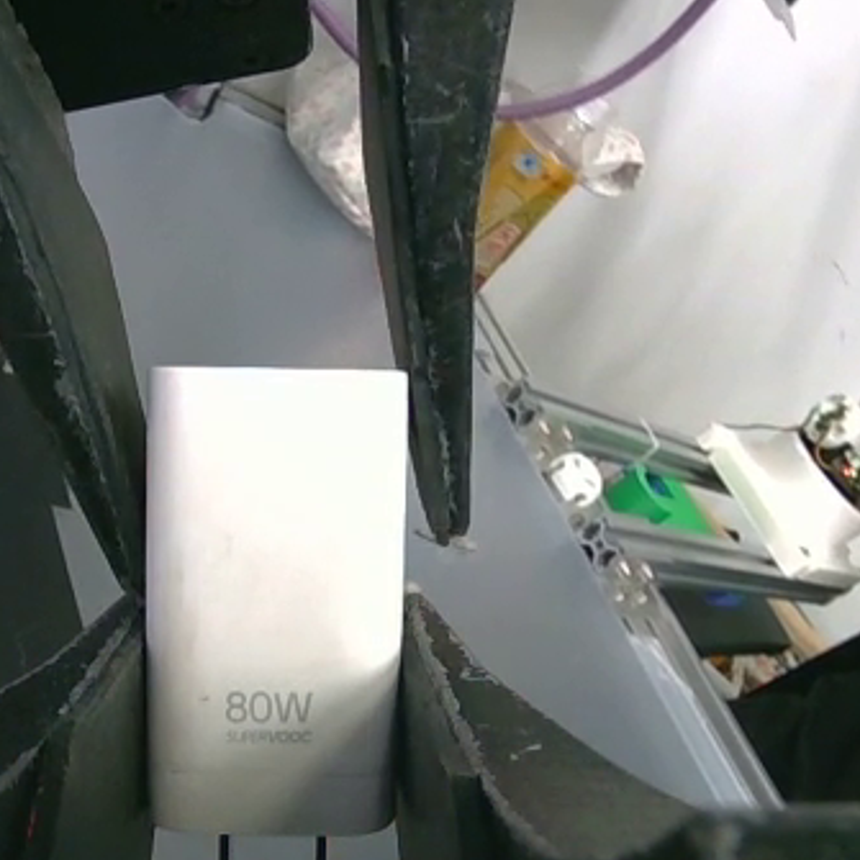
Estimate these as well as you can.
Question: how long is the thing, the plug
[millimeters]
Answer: 55 millimeters.

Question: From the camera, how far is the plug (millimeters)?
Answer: 117 millimeters.

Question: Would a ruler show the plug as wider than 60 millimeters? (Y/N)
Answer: N.

